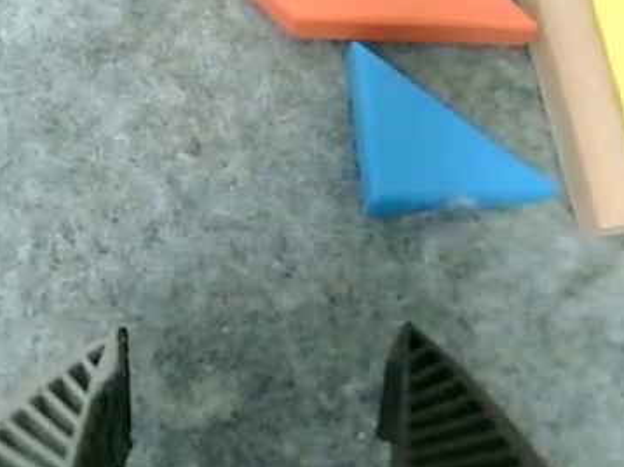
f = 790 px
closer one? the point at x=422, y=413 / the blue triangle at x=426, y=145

Closer: the point at x=422, y=413

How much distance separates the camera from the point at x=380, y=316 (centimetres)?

Close to 15.2 centimetres.

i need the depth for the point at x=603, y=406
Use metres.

Estimated at 0.152 metres.

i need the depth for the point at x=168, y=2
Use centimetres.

It's about 16.4 centimetres away.

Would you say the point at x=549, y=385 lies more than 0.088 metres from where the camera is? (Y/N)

Y

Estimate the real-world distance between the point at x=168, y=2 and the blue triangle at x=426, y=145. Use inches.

Roughly 2.4 inches.

